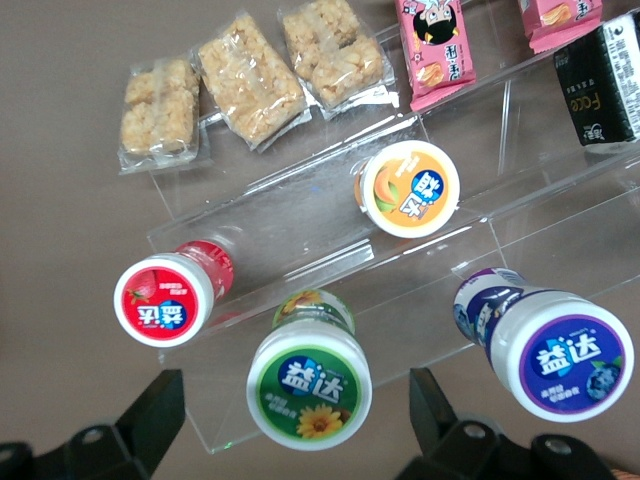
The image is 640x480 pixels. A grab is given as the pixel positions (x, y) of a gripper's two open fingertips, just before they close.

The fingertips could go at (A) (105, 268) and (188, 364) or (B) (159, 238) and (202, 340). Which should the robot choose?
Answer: B

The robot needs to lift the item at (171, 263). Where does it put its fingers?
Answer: [[144, 243], [212, 337]]

